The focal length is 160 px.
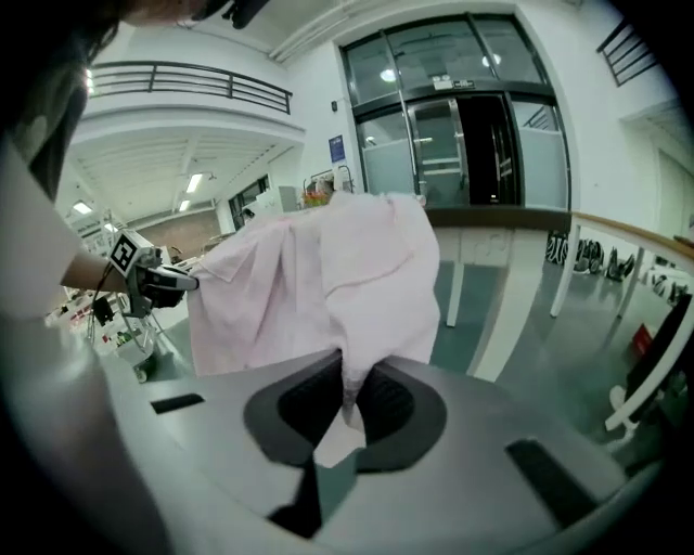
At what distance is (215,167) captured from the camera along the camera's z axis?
296.7 centimetres

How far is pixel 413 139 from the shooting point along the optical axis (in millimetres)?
2108

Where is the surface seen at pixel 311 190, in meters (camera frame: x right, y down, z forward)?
(-0.653, -1.409, 2.641)

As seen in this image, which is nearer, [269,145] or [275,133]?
[275,133]

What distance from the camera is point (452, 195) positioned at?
2.182 metres

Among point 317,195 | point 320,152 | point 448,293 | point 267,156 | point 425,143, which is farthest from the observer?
point 267,156

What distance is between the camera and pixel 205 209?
5.235 m

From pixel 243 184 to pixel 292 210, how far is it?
2.883 metres

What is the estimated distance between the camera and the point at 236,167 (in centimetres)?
350.7

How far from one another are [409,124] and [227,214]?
22.804 ft

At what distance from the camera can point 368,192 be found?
292.9 cm

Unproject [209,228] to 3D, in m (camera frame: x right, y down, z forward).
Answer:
(-5.845, -1.797, 5.509)

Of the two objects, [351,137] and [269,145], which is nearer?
[351,137]

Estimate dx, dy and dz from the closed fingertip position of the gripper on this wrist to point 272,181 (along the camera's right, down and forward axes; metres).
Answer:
(-1.920, -2.308, 3.489)

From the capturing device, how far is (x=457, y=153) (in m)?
1.884

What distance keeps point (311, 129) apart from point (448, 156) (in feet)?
8.319

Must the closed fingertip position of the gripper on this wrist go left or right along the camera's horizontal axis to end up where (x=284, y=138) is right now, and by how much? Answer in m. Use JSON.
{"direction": "left", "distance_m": 1.173}

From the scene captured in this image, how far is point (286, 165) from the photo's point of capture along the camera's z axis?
3.195 m

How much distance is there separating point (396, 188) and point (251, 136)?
2616 millimetres

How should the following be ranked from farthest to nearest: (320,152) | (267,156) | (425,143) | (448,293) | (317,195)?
(267,156) → (320,152) → (425,143) → (448,293) → (317,195)

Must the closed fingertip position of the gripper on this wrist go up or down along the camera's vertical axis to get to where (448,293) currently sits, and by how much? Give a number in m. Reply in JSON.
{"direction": "down", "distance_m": 0.144}

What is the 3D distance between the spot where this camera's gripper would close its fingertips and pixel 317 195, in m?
1.045

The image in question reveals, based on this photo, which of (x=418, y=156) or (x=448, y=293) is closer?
(x=448, y=293)

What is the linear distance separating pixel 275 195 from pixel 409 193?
2.649 m

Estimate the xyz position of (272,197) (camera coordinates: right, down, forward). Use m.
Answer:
(-1.651, -1.581, 3.167)

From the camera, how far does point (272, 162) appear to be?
132.08 inches

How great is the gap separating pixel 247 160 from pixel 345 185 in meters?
3.026
